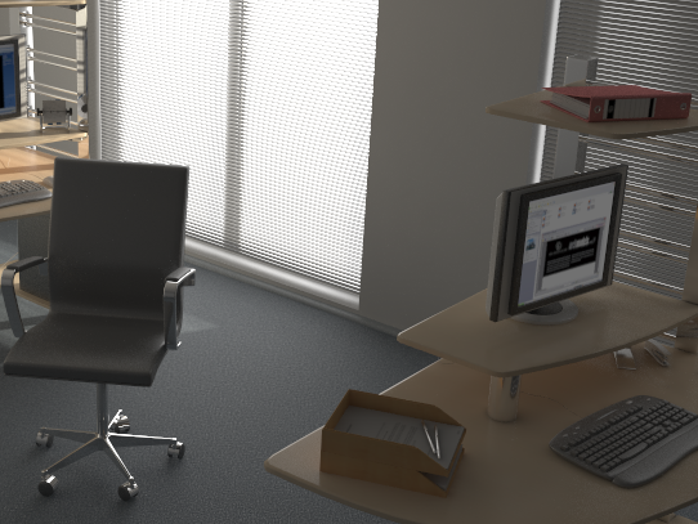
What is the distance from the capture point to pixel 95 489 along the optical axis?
396cm

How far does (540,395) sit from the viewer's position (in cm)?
321

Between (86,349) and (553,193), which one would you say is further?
(86,349)

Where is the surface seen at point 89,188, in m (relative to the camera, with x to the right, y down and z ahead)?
(-0.93, -0.26, 4.03)

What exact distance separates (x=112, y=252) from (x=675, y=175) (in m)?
2.14

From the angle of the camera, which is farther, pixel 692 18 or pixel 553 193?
pixel 692 18

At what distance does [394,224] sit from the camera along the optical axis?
5200 mm

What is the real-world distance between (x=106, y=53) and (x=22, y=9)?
1.08 meters

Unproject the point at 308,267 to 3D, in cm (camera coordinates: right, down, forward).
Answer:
(-20, 2, 569)

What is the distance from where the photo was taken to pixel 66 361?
366 cm

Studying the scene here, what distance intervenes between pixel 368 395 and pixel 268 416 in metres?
1.68

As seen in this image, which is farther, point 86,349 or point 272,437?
point 272,437

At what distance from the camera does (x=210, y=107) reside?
5.81 m

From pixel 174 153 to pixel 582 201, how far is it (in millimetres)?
3250

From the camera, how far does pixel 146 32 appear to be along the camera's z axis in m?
5.95

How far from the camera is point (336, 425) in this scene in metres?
2.83

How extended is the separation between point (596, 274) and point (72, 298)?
1.87m

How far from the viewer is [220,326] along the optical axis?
209 inches

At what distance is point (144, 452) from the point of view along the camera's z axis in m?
4.21

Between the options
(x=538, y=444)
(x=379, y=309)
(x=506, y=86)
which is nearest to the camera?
(x=538, y=444)

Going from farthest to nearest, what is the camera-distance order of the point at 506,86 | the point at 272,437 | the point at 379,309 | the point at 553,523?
1. the point at 379,309
2. the point at 506,86
3. the point at 272,437
4. the point at 553,523

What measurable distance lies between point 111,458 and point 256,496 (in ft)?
1.74

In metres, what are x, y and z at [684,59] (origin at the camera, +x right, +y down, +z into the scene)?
(1.24, -0.75, 4.28)
